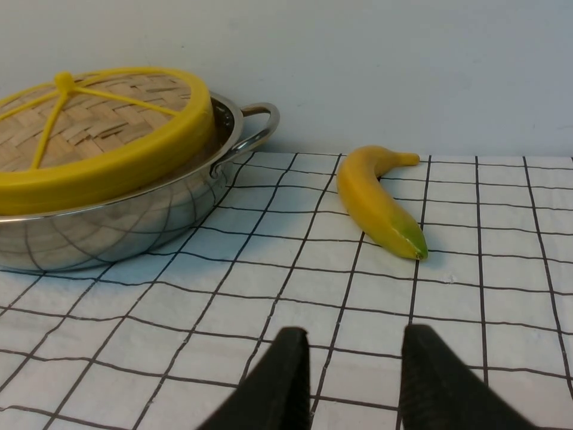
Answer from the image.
Q: How far away does the spot at pixel x=475, y=246 sit from the point where this was shot? A rough figure will do.
A: 426 millimeters
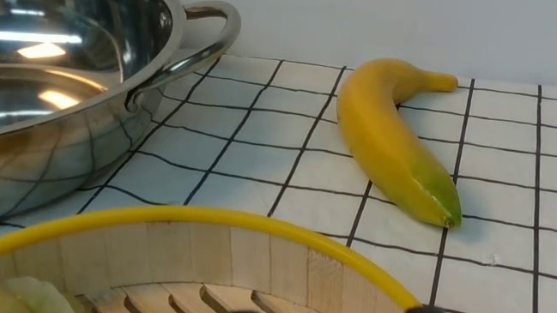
Q: How far away does the spot at pixel x=279, y=244 sit from the point where this was shot? A rough figure will do.
A: 325 millimeters
